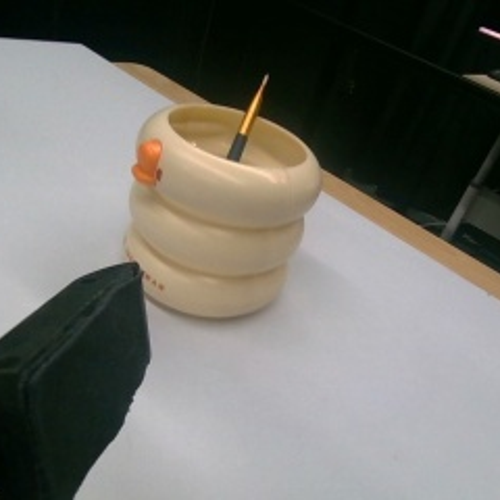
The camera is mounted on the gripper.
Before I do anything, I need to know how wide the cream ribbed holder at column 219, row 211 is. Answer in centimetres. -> 9.6 centimetres.
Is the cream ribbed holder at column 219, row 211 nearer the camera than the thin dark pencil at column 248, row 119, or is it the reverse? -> The cream ribbed holder.
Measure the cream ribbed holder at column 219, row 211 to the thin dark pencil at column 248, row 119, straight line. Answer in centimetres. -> 8.7 centimetres.
